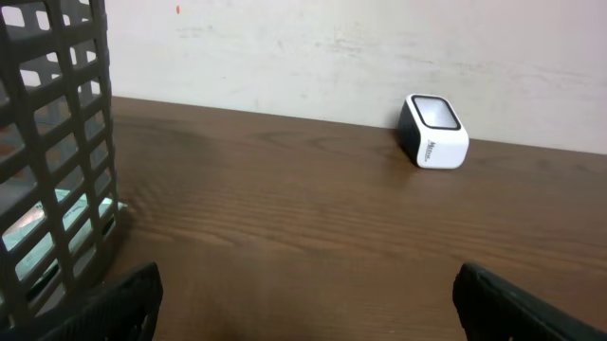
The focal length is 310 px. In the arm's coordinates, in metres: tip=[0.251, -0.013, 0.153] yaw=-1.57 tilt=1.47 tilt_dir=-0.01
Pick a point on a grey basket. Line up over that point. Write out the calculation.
Grey basket: at (58, 169)
Going straight down, the gripper lands: below the image
Offset right in the image ≈ -0.135 m
Offset up in the image ≈ 0.081 m
Image right, in the arm's axes = (cos(yaw), sin(yaw)) = (cos(-1.57), sin(-1.57)) = (0.001, -1.000)
Image up, in the arm's axes = (-sin(yaw), cos(yaw)) = (1.000, 0.001)
Move = offset right · image right + offset up · image up = -0.135 · (0.001, -1.000) + 0.081 · (1.000, 0.001) = (0.081, 0.135) m
New position = tip + move = (0.251, -0.013) + (0.081, 0.135) = (0.332, 0.122) m
Length of the move = √(0.081² + 0.135²) = 0.157 m
Already lined up (within 0.02 m)? 0.157 ≥ 0.02, so no
